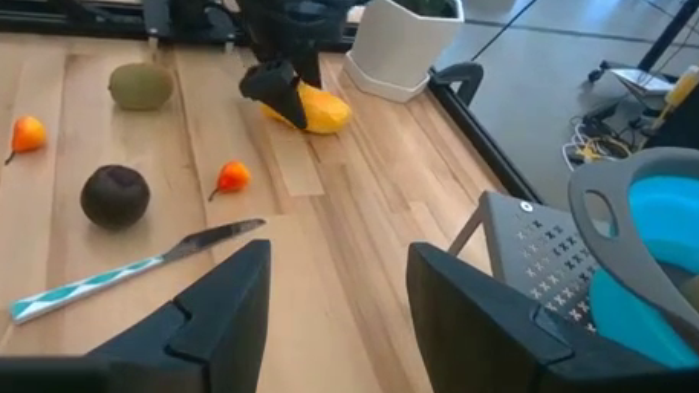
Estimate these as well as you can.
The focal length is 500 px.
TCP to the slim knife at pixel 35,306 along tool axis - 217 mm.
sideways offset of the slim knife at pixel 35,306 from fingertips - Left: 212 mm.
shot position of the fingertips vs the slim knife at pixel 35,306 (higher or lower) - Higher.
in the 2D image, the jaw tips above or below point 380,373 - Above.
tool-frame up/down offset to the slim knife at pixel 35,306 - Down: 168 mm.
